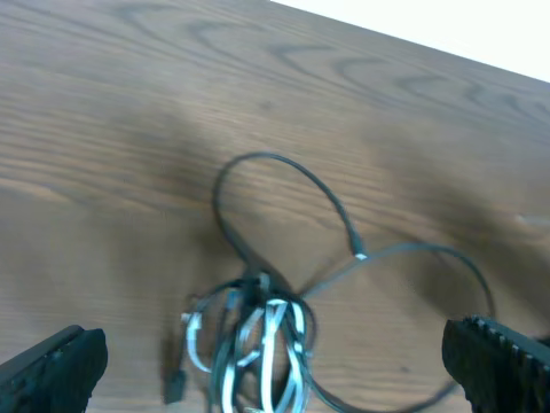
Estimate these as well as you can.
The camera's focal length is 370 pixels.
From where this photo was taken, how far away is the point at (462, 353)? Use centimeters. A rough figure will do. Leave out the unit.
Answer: 8
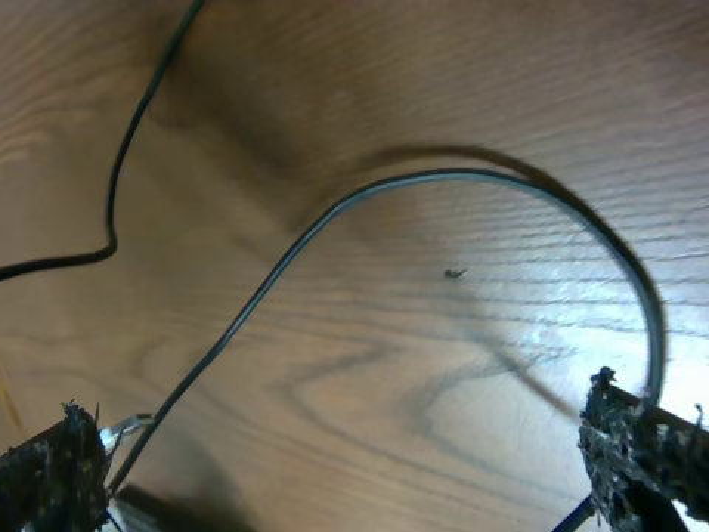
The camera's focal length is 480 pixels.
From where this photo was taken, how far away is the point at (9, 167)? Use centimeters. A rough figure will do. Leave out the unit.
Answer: 45
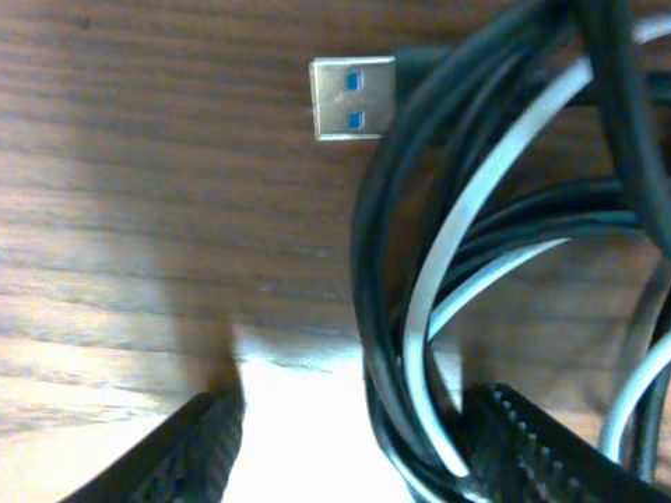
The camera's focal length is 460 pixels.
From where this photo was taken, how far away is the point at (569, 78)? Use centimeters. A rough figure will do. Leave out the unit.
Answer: 6
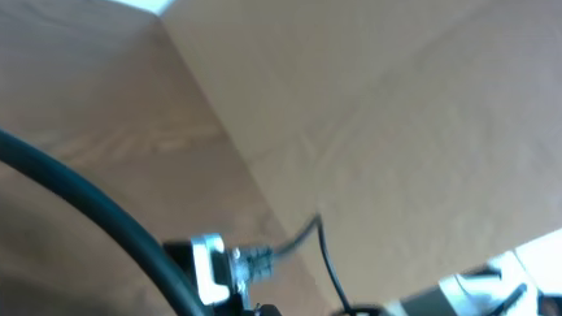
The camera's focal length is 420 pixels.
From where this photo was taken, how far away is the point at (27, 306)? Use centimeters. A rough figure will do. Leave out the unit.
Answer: 38
